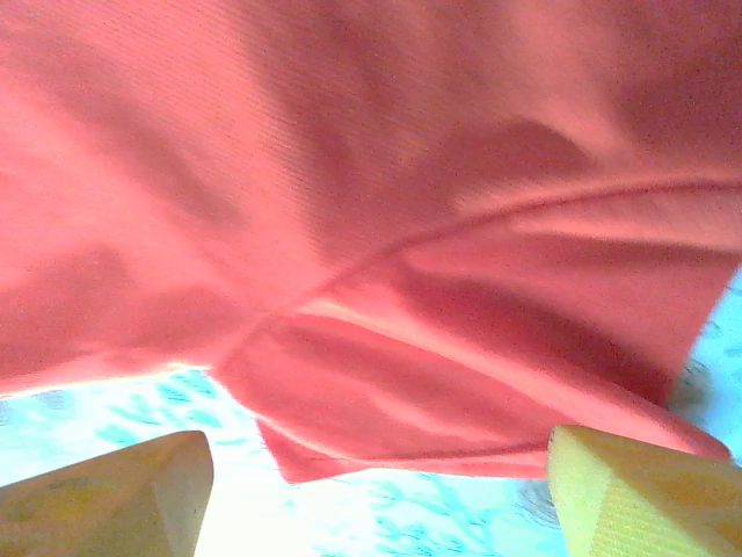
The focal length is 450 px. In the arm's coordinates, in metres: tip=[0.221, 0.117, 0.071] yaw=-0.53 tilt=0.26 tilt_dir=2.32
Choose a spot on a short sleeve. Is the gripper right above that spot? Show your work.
Short sleeve: pixel (464, 406)
Spot straight below the gripper: (421, 324)
Gap right in the picture ~ 0.015 m
Gap up in the picture ~ -0.031 m
Picture right, in the arm's axes = (cos(yaw), sin(yaw)) = (cos(-0.53), sin(-0.53)) = (0.863, -0.506)
Picture up, in the arm's axes = (-sin(yaw), cos(yaw)) = (0.506, 0.863)
Move = gap right * picture right + gap up * picture up = 0.015 * (0.863, -0.506) + (-0.031) * (0.506, 0.863) = (-0.003, -0.034) m
New position = tip + move = (0.221, 0.117) + (-0.003, -0.034) = (0.218, 0.083) m
Distance to move = sqrt((-0.003)**2 + (-0.034)**2) = 0.034 m
Lined up (within 0.02 m)? 0.034 >= 0.02, so no
